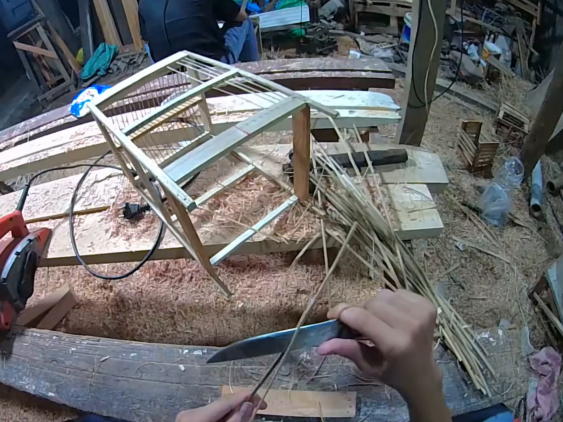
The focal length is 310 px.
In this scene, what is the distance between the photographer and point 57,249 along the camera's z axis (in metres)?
0.515

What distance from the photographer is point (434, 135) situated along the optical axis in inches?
61.89

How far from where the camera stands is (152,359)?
37.9 cm

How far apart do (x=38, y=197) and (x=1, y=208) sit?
164mm

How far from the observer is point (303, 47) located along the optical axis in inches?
81.90

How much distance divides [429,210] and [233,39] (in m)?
1.303

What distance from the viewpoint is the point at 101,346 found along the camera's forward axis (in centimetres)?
38.5

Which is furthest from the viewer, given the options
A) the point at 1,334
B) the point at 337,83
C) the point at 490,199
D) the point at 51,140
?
the point at 490,199

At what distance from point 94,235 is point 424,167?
73.0cm

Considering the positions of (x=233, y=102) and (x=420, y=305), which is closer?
(x=420, y=305)

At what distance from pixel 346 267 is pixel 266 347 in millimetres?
809

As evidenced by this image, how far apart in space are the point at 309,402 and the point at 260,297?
0.563 meters

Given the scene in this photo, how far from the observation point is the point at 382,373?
250 millimetres

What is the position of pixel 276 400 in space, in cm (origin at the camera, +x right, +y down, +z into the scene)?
(0.4, 24.6, 34.5)

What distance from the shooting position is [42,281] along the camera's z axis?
870 mm

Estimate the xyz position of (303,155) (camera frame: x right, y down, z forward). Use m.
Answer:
(0.035, -0.084, 0.461)

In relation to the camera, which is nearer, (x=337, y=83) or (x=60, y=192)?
(x=60, y=192)

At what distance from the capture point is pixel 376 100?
0.770m

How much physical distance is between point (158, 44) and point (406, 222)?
4.288 ft

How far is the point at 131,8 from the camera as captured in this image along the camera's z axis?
206.5cm

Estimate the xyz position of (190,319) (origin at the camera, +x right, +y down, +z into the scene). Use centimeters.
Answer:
(-25.8, 31.5, 81.3)

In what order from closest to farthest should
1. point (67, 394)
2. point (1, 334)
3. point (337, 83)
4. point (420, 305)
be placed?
point (420, 305), point (67, 394), point (1, 334), point (337, 83)

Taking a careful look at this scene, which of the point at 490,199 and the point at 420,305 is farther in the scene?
the point at 490,199
